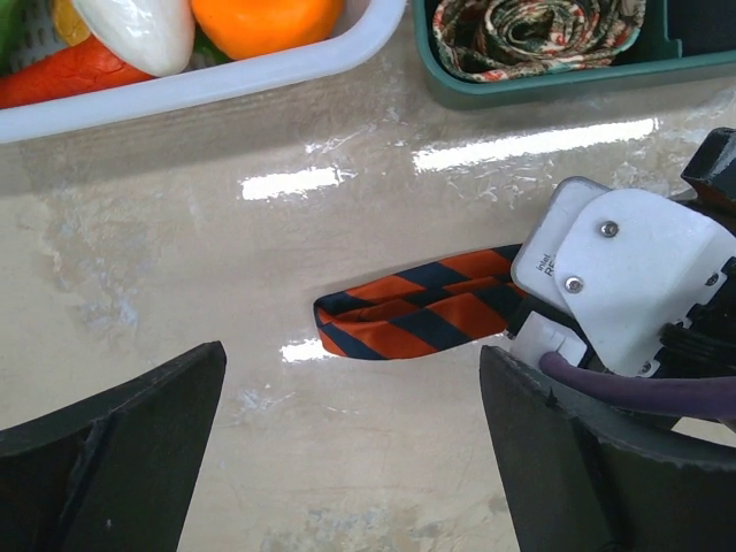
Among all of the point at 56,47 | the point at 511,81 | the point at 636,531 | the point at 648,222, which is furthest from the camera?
the point at 56,47

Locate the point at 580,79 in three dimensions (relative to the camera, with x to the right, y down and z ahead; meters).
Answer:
(0.092, -0.089, 0.199)

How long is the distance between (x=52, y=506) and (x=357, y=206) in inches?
9.71

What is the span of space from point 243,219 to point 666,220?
24.8 centimetres

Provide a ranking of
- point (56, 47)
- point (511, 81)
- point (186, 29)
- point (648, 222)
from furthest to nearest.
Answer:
point (56, 47)
point (186, 29)
point (511, 81)
point (648, 222)

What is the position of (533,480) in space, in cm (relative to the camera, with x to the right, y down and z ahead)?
(3.5, 4.5, 9.9)

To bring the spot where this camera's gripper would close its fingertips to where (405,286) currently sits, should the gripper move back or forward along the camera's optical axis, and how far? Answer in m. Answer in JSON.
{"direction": "forward", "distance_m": 0.151}

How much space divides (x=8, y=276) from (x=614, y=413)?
0.391m

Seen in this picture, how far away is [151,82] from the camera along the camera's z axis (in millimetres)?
194

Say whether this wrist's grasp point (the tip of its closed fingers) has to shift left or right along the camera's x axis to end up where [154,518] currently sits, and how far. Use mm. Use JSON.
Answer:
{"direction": "left", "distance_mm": 42}

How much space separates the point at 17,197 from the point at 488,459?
0.381 meters

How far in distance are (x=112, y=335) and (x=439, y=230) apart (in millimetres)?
247

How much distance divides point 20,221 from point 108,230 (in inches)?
2.57

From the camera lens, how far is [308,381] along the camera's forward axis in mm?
320

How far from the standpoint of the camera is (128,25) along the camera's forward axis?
0.213m

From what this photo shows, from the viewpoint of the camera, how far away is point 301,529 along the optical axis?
34.0cm

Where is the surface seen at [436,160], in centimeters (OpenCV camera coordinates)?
(3.9, -7.7, 29.0)

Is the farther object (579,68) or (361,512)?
(361,512)

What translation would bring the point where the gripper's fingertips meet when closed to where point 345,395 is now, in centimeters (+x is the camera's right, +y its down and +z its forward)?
(-1.3, 5.8, 17.2)

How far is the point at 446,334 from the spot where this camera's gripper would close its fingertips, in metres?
0.152

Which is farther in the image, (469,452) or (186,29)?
(469,452)

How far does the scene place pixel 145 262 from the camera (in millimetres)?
313

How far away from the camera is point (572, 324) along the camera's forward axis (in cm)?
14.5

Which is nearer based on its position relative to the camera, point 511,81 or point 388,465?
point 511,81

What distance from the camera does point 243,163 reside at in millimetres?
297

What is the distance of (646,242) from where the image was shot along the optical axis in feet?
0.426

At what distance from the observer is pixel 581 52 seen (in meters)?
0.223
